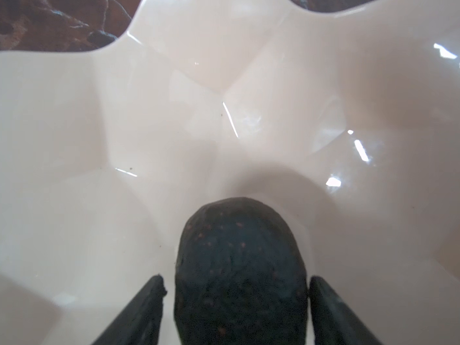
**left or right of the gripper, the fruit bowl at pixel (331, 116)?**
Right.

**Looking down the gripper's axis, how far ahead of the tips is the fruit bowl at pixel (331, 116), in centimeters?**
Around 4.4 cm.

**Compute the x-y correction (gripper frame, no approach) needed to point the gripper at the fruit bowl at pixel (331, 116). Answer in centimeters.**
5.0 cm right, 5.7 cm up.

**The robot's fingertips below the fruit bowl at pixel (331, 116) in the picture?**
Yes.

